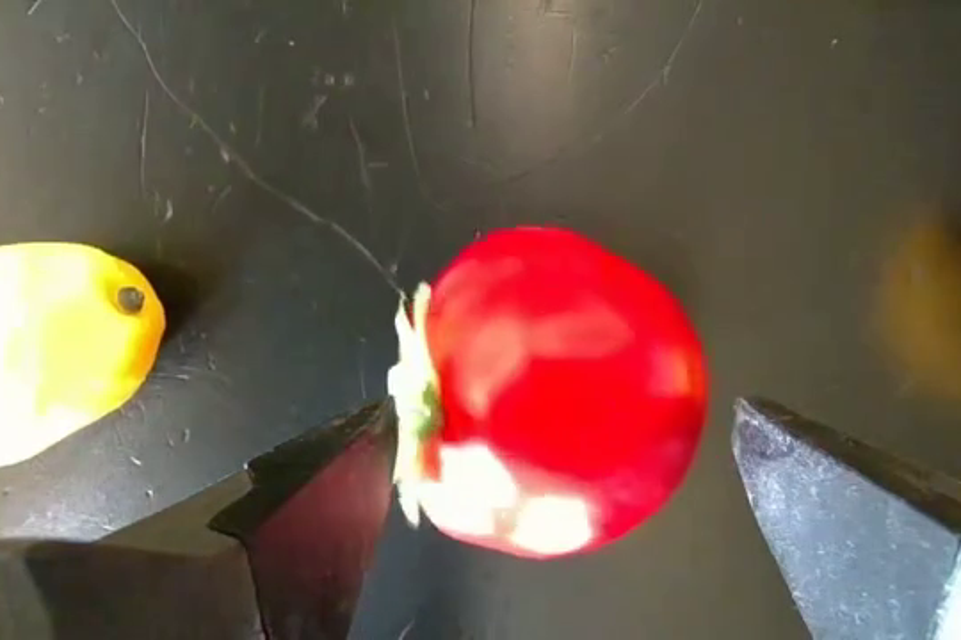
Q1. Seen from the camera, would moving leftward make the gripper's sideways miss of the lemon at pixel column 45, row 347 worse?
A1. no

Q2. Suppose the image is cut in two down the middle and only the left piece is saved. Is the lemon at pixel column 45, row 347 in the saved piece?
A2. yes

